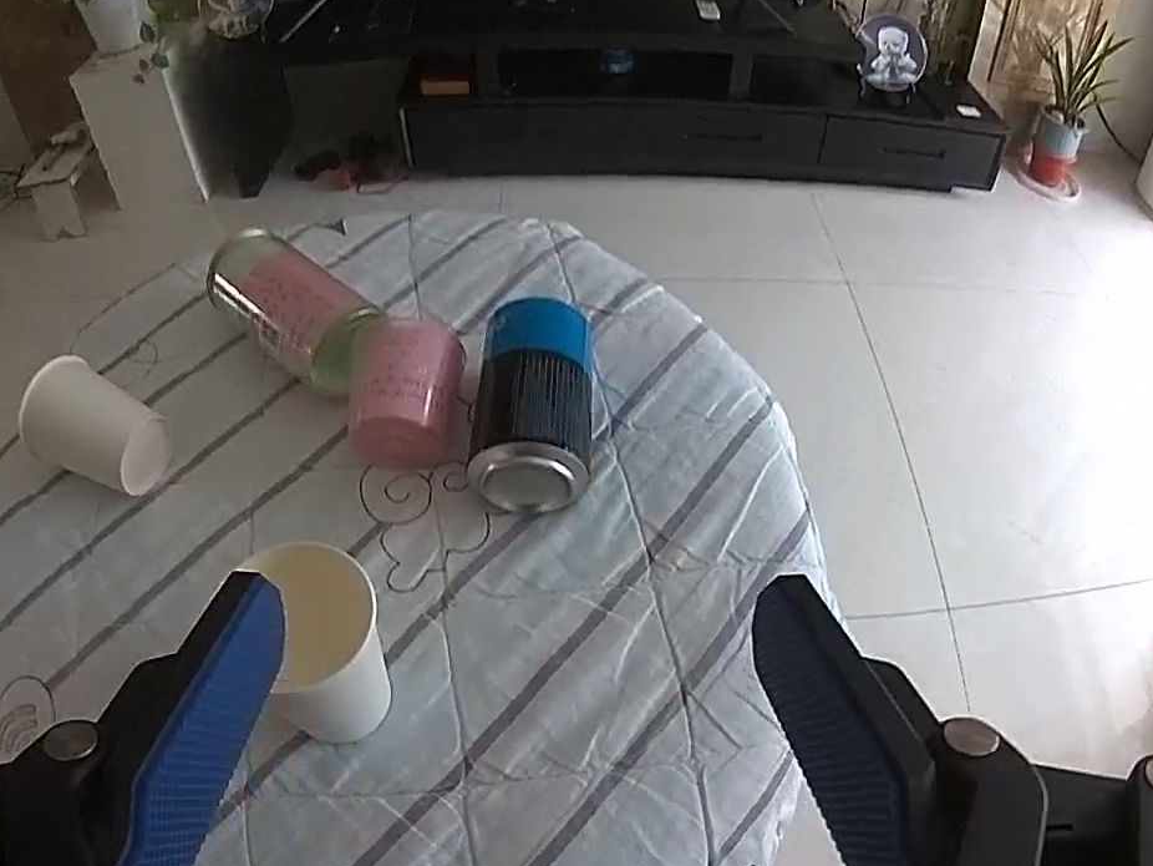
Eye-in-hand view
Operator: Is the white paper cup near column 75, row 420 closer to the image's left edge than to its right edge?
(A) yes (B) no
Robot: A
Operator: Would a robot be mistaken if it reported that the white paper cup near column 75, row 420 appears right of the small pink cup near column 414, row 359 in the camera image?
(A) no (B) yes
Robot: B
